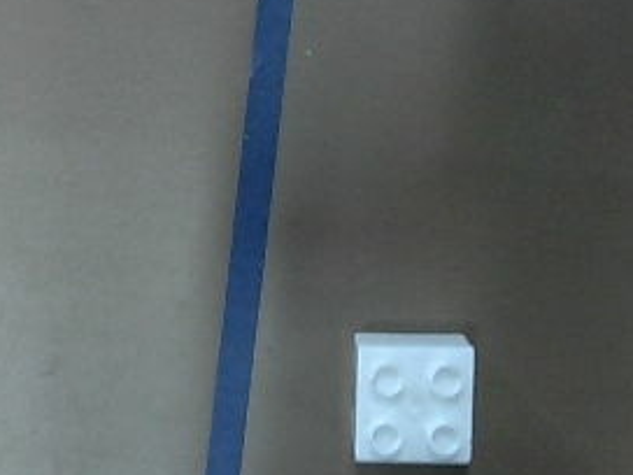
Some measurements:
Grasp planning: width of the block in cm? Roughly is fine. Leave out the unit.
3

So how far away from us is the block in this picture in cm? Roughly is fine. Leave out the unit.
30

